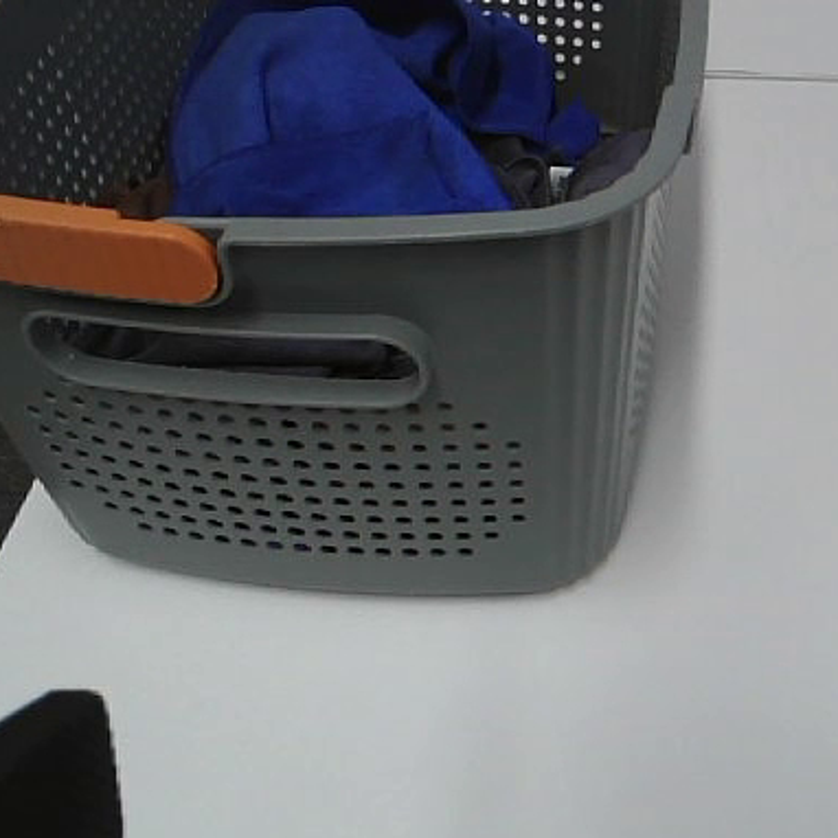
### If the orange handle at (49,231) had to be moved to sit on the centre marker, should it go left or right?
A) left
B) right
B

### Which half of the picture (right or left) would you mask so that the orange handle at (49,231) stays visible?
A) left
B) right
B

